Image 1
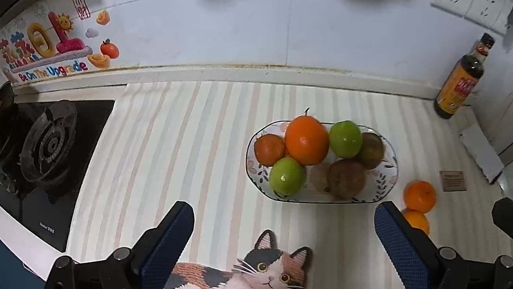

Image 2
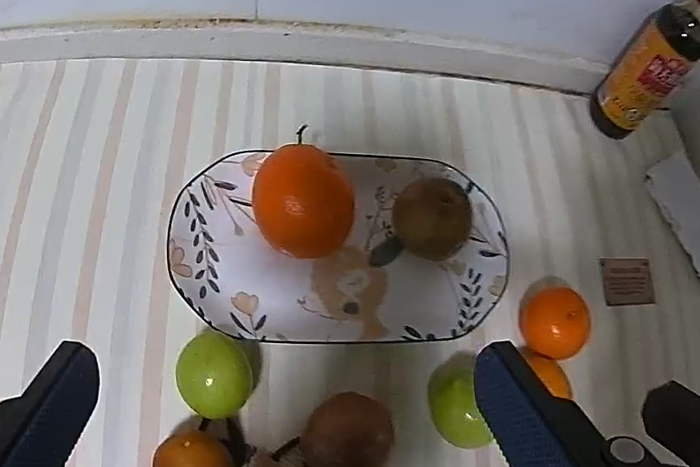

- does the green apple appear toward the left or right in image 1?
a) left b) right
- b)
